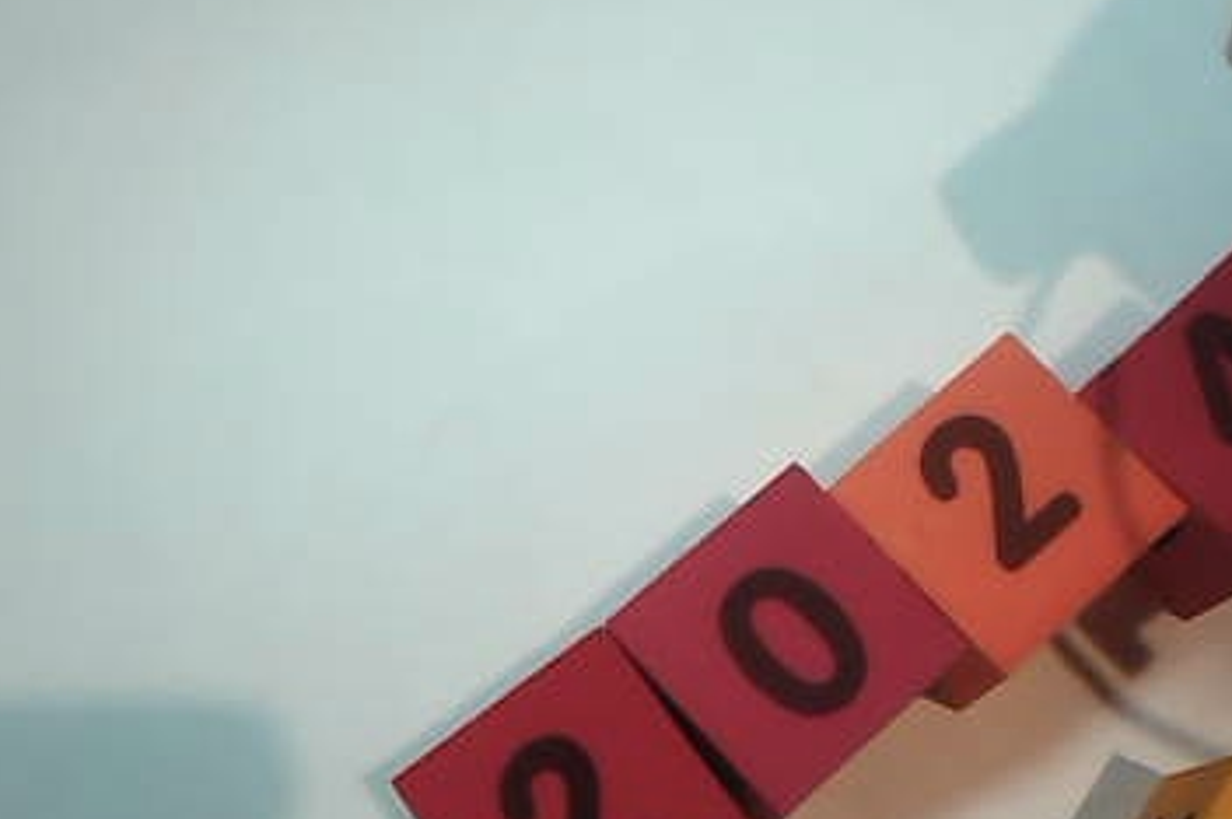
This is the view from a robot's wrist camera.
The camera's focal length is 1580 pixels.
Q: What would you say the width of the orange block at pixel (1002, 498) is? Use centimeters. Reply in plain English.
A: The width of the orange block at pixel (1002, 498) is 4.9 centimeters.
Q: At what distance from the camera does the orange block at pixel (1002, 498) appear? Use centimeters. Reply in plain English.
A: The camera is separated from the orange block at pixel (1002, 498) by 31.0 centimeters.
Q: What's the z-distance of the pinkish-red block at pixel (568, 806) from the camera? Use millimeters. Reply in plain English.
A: The pinkish-red block at pixel (568, 806) lies at roughly 299 millimeters from the camera.
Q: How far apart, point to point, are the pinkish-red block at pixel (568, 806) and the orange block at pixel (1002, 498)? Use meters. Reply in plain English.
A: The estimated distance from the orange block at pixel (1002, 498) to the pinkish-red block at pixel (568, 806) is 0.103 meters.
